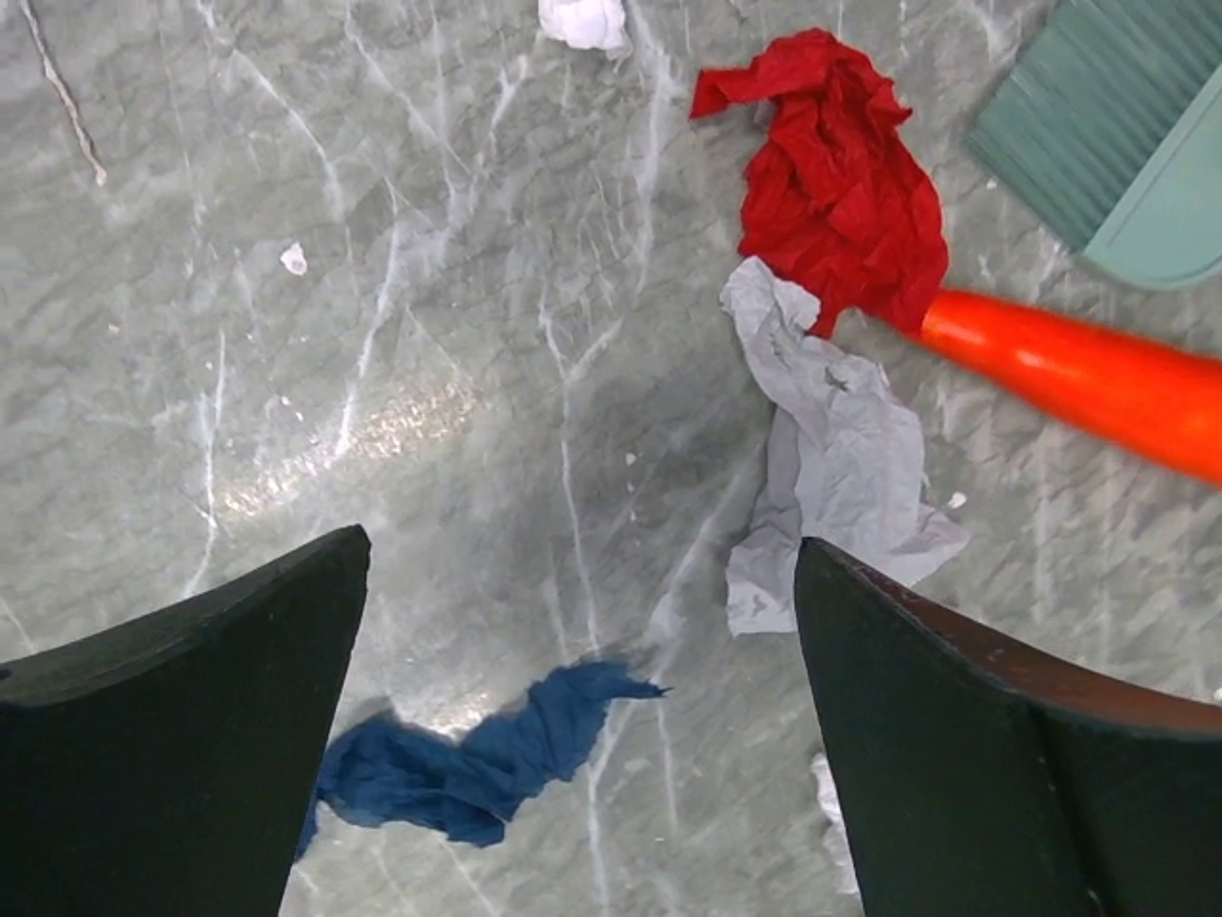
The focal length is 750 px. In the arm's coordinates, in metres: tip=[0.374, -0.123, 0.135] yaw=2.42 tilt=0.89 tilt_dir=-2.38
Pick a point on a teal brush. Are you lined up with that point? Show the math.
Teal brush: pixel (1100, 128)
Going straight down, the gripper lands at: (556, 514)
Error right in the image ~ 0.207 m
Error up in the image ~ 0.150 m
Image right, in the arm's axes = (cos(yaw), sin(yaw)) = (cos(2.42), sin(2.42)) = (-0.751, 0.661)
Image up, in the arm's axes = (-sin(yaw), cos(yaw)) = (-0.661, -0.751)
Move = error right * image right + error up * image up = 0.207 * (-0.751, 0.661) + 0.150 * (-0.661, -0.751) = (-0.255, 0.024) m
New position = tip + move = (0.374, -0.123) + (-0.255, 0.024) = (0.119, -0.099) m
Length of the move = sqrt((-0.255)**2 + 0.024**2) = 0.256 m
Lined up (within 0.02 m)? 0.256 >= 0.02, so no
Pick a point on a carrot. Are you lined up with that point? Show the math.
Carrot: pixel (1148, 396)
Going straight down, the gripper lands at: (556, 514)
Error right in the image ~ 0.207 m
Error up in the image ~ 0.045 m
Image right, in the arm's axes = (cos(yaw), sin(yaw)) = (cos(2.42), sin(2.42)) = (-0.751, 0.661)
Image up, in the arm's axes = (-sin(yaw), cos(yaw)) = (-0.661, -0.751)
Move = error right * image right + error up * image up = 0.207 * (-0.751, 0.661) + 0.045 * (-0.661, -0.751) = (-0.185, 0.103) m
New position = tip + move = (0.374, -0.123) + (-0.185, 0.103) = (0.189, -0.020) m
Length of the move = sqrt((-0.185)**2 + 0.103**2) = 0.212 m
Lined up (within 0.02 m)? 0.212 >= 0.02, so no
